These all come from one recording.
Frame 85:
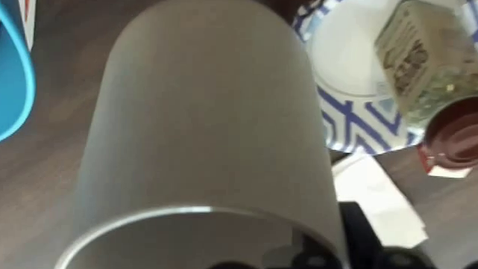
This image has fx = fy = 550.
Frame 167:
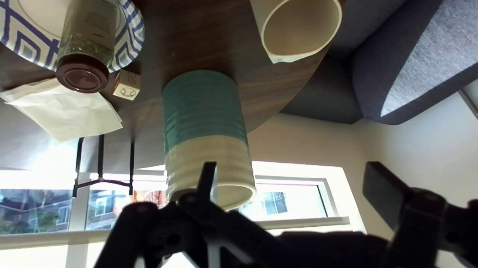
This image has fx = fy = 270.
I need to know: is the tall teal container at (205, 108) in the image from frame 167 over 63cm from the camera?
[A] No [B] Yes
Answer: [A] No
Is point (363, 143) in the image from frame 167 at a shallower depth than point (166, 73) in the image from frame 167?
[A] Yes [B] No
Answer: [B] No
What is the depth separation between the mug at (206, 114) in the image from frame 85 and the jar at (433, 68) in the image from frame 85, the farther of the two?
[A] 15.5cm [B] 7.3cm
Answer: [A] 15.5cm
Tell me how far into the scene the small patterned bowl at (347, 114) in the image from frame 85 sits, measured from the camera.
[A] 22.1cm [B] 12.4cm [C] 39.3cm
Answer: [C] 39.3cm
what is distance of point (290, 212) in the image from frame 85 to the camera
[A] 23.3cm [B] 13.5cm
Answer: [B] 13.5cm
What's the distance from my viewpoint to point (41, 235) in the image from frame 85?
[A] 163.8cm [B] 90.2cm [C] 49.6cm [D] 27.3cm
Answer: [C] 49.6cm
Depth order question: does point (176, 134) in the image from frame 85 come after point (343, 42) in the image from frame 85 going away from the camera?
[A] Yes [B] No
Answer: [B] No
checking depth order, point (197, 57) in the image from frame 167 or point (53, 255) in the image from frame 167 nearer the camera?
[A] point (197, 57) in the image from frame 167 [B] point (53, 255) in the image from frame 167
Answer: [A] point (197, 57) in the image from frame 167
